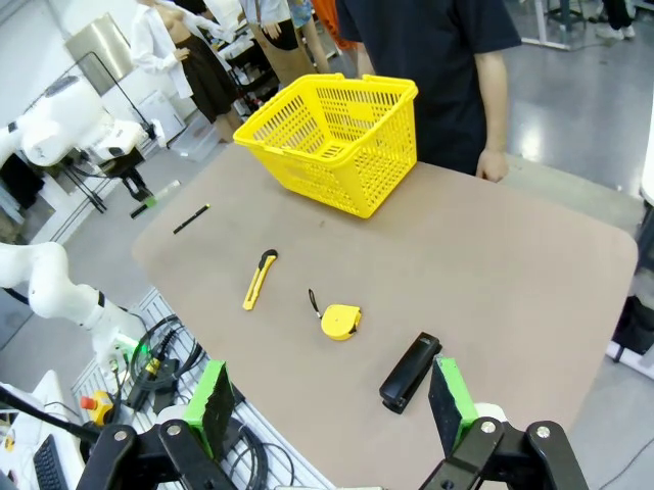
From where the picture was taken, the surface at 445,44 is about 712 mm away.
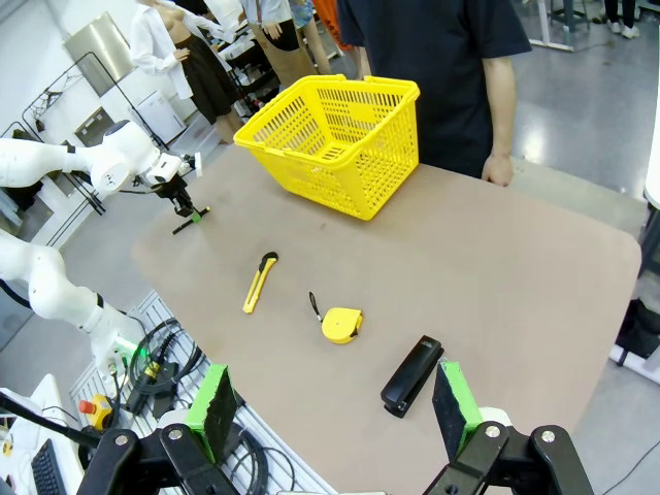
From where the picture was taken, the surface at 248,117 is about 3207 mm away.
